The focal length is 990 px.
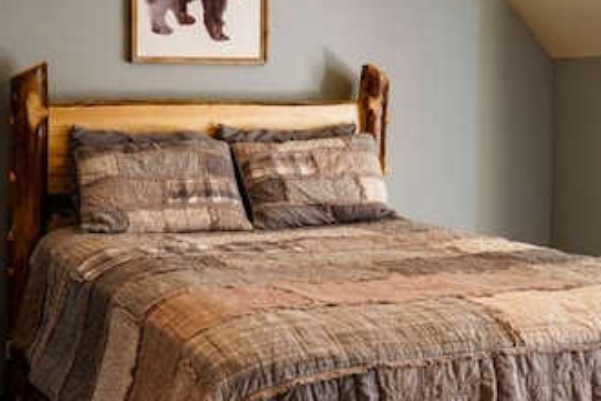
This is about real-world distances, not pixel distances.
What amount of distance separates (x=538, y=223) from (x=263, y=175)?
1.71 m

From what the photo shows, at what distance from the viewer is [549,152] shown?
474cm

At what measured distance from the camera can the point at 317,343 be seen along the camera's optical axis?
6.26ft

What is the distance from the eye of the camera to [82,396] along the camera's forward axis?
2.52 m

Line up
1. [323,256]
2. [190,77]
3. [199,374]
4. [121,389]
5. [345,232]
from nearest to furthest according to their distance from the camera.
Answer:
[199,374] < [121,389] < [323,256] < [345,232] < [190,77]

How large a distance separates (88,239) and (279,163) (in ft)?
2.64

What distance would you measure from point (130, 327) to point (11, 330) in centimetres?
145

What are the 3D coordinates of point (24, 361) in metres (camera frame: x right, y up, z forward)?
(-0.95, -0.56, 3.38)

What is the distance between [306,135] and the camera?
3.90 m

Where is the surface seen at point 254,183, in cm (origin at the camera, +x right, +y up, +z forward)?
(-17, 6, 358)

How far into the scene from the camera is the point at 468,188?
454cm

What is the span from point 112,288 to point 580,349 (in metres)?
1.16

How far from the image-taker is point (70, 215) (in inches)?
142

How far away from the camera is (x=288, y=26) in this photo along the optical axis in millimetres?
4104

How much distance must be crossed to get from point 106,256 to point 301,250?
1.88 ft

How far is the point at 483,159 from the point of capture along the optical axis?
15.0 ft

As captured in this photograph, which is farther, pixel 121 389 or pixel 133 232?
pixel 133 232

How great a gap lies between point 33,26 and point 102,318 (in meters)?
1.55

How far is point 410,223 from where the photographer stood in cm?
357

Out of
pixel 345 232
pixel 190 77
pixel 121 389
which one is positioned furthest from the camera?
pixel 190 77

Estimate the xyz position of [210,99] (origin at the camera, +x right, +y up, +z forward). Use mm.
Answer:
(-360, 404, 3949)

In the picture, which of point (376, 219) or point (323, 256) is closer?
point (323, 256)

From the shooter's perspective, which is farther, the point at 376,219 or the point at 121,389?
the point at 376,219
